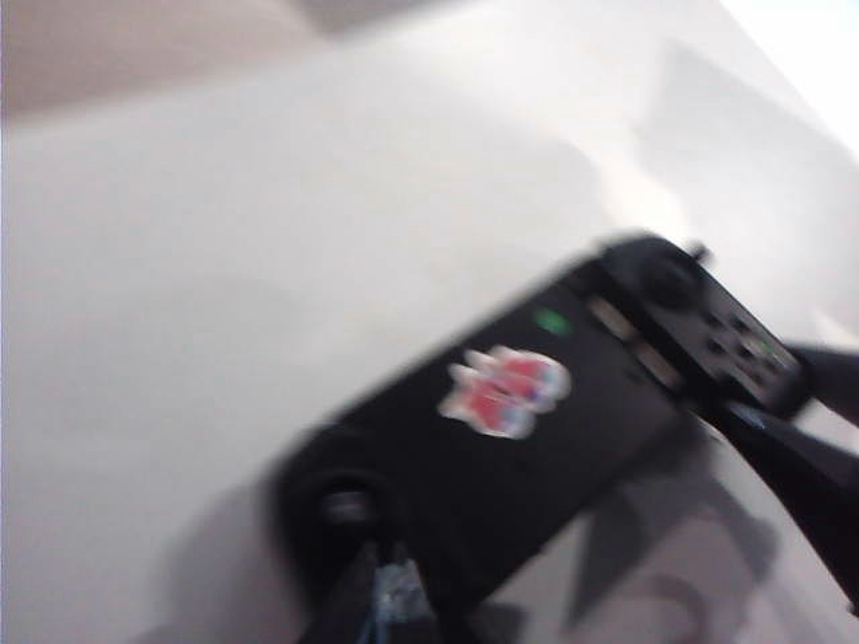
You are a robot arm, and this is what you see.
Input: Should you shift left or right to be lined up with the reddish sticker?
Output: Right
